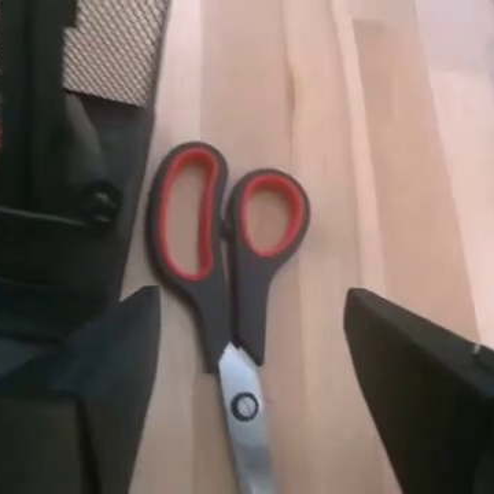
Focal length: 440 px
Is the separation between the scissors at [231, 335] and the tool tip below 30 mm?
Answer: No
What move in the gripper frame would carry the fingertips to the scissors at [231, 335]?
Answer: Left by 2 mm; down by 42 mm; forward by 61 mm
